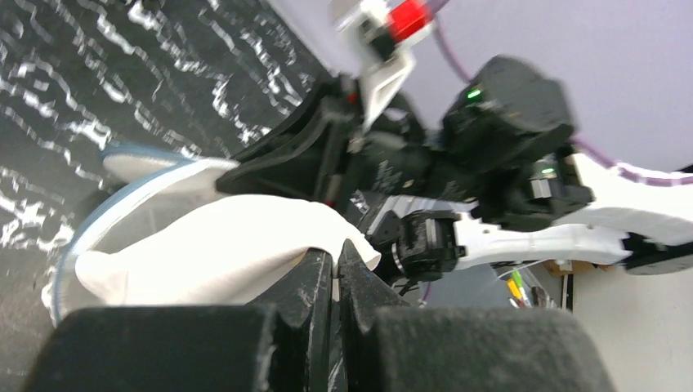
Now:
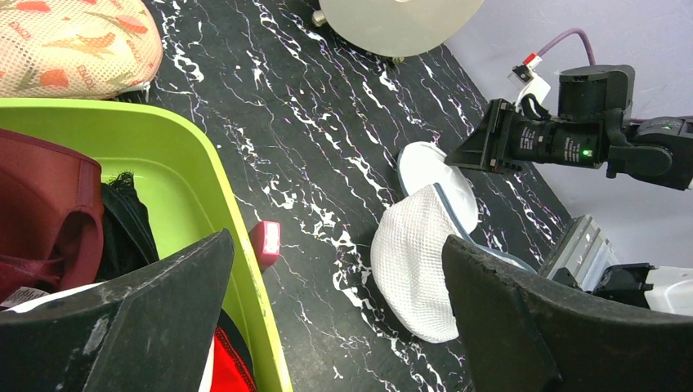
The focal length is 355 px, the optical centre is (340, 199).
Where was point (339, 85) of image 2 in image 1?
[51, 25]
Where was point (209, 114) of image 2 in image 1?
out of view
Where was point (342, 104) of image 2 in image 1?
[58, 51]
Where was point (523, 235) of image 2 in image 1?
hidden
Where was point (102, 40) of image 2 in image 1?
out of view
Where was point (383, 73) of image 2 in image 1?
[136, 5]
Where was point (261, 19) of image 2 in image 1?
out of view
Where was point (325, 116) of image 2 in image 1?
[24, 70]
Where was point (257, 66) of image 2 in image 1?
out of view
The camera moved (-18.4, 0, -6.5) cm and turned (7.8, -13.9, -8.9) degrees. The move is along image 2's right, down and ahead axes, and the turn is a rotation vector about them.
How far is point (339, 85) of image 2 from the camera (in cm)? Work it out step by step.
Match in image 1: (51, 25)
Lens distortion: small
Without the rotation = (51, 25) rotated by (-7.8, 13.9, 8.9) degrees = (203, 72)
Parallax in x = 203 - 339 = -136 px
Pixels from centre = 203 - 340 = -137 px
Depth = (focal length * move right - pixels from centre * move ahead) / parallax = (355 * (-18.4) - (-137) * (-6.5)) / (-136) = (-6532 - 890.5) / (-136) = -7422.5 / (-136) = 54.6 cm
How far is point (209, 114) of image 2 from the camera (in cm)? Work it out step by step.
Match in image 1: out of view, so can't triangulate
Depth ~ 41.5 cm
